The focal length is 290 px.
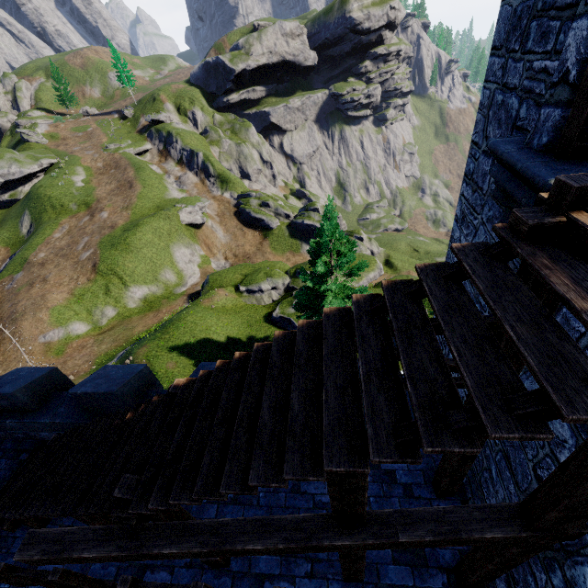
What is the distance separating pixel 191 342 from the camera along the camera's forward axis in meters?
23.3

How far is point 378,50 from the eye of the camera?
66.1 m

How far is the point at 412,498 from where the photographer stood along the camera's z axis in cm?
642

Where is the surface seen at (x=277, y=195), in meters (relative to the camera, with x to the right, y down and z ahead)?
(-3.49, -20.27, 60.34)

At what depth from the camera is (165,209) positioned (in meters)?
37.4

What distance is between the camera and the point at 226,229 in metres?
43.1

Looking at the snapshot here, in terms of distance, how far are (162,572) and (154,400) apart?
390cm

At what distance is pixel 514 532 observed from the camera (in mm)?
3035

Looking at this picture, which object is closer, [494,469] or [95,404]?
[494,469]

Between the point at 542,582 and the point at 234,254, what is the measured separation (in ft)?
133

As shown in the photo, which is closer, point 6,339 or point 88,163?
point 6,339

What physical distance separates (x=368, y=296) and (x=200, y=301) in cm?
2667

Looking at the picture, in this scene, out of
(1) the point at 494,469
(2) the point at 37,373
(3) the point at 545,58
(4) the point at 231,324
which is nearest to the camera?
(3) the point at 545,58

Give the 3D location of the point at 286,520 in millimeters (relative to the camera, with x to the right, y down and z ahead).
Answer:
(-90, 2601, 3377)

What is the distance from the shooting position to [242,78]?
60688 millimetres

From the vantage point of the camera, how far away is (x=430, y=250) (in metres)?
61.4

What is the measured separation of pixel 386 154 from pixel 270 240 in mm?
51676

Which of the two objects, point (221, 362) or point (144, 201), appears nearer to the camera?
point (221, 362)

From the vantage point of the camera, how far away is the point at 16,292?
31.3m

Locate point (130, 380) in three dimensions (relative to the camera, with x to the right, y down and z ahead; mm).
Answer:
(-4336, 2296, 7773)

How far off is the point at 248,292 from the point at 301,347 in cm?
2723

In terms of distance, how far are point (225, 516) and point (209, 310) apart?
70.4 ft

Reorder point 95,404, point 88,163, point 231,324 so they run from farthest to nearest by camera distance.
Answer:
1. point 88,163
2. point 231,324
3. point 95,404
